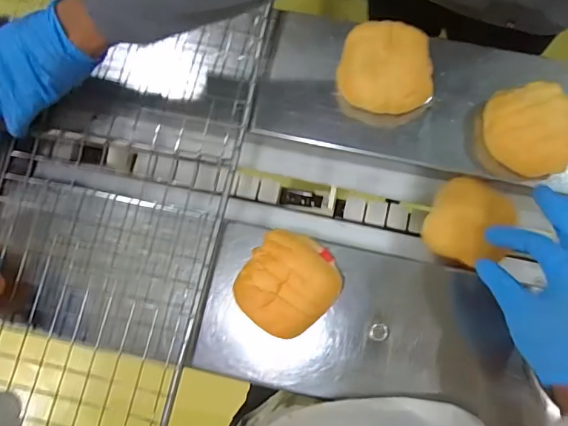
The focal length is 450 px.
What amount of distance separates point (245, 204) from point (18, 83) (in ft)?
0.82

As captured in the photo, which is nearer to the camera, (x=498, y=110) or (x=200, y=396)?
(x=498, y=110)

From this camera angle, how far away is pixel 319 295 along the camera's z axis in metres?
0.44

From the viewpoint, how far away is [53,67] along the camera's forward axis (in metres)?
0.45

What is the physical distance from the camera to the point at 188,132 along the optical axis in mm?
498

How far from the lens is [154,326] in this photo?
1.566 feet

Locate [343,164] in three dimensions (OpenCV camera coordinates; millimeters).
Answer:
(72, -57, 527)

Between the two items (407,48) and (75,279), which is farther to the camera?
(75,279)

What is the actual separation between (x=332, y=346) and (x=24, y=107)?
0.38 m

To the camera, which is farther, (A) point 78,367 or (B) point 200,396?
(B) point 200,396

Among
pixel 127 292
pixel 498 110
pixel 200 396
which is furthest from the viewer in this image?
pixel 200 396

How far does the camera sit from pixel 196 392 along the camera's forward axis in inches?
26.32

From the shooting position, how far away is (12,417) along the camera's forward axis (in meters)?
0.43

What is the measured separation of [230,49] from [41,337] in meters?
0.37

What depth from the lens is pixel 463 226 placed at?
1.439 ft

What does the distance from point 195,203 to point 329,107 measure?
0.20 meters

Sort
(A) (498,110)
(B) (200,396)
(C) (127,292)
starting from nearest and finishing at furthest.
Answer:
(A) (498,110) < (C) (127,292) < (B) (200,396)

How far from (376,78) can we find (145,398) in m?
0.39

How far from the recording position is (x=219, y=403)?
0.68m

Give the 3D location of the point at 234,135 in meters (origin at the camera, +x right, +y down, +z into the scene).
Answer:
(-0.051, -0.084, 0.492)

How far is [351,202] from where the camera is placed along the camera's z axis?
522mm

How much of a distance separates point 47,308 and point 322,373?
0.29 meters

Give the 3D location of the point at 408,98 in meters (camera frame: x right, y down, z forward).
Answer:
(0.134, -0.122, 0.465)
